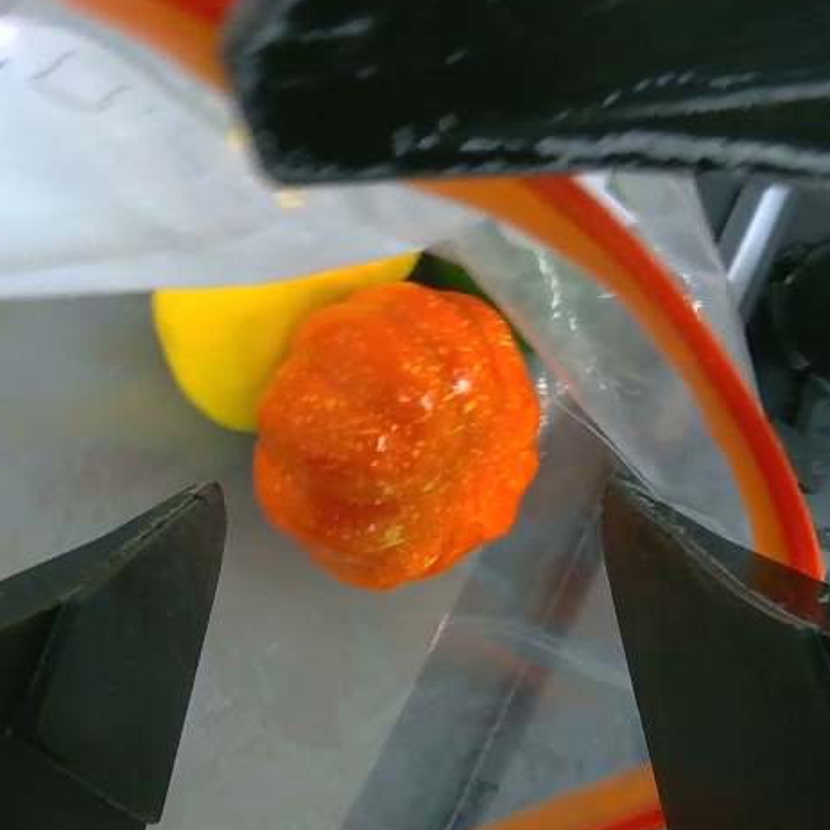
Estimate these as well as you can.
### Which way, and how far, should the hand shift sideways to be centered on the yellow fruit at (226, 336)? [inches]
2.0in to the left

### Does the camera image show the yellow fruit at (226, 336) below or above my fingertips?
above

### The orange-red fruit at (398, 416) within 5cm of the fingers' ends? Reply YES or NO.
YES

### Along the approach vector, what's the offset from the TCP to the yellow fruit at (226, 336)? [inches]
2.4in

